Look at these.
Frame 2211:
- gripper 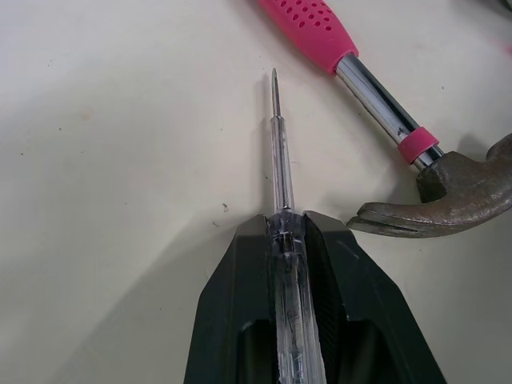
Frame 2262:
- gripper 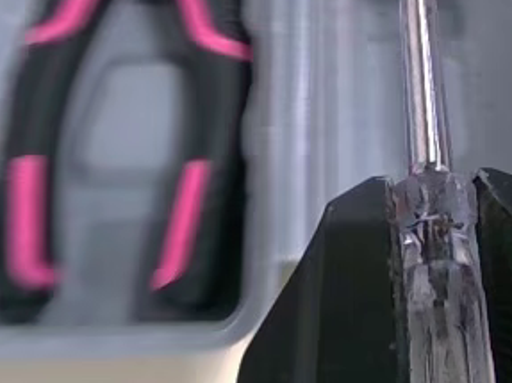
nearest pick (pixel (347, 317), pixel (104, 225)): pixel (347, 317)
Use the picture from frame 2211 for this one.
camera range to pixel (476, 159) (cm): 11.6
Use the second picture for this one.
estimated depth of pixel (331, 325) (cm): 6.7
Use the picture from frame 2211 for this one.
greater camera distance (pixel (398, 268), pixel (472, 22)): pixel (472, 22)
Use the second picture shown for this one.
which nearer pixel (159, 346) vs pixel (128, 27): pixel (159, 346)
